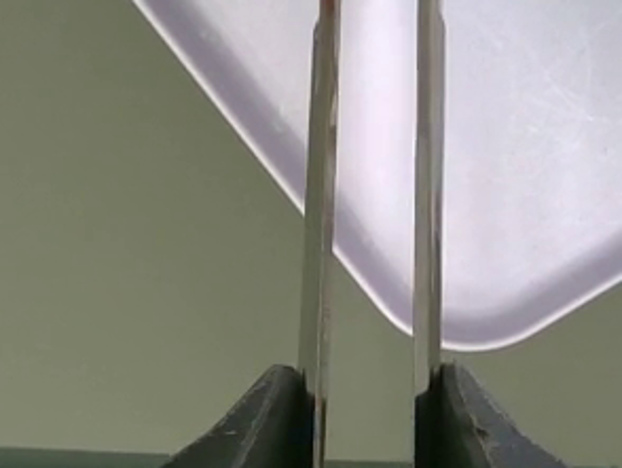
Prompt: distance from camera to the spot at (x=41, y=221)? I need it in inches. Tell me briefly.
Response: Maybe 10.8 inches.

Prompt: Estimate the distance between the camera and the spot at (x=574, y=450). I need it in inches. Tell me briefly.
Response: Looks like 11.2 inches.

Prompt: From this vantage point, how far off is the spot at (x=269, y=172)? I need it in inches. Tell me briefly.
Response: 10.3 inches from the camera.

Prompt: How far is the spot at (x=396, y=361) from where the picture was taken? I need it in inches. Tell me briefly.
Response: About 11.0 inches.

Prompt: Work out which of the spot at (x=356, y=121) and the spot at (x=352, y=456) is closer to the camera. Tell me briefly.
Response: Looks like the spot at (x=356, y=121).

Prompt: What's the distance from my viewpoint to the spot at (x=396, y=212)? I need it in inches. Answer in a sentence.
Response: The spot at (x=396, y=212) sits about 10.2 inches away.

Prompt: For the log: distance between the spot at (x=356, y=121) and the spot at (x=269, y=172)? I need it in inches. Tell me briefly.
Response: Looks like 1.3 inches.

